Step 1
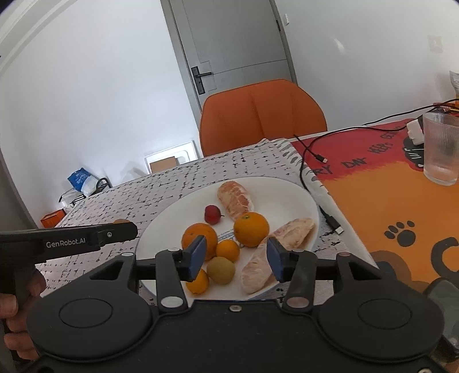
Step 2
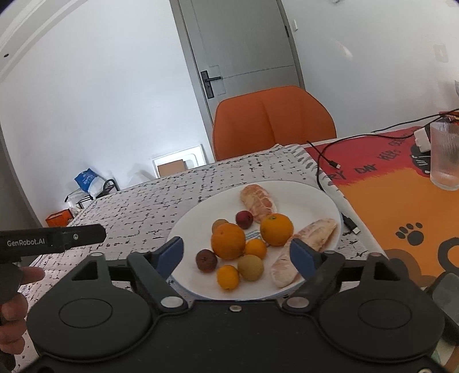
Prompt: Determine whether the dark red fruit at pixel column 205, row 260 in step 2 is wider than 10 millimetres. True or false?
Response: True

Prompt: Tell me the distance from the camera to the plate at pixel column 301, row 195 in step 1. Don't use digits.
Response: Two hundred thirty-six millimetres

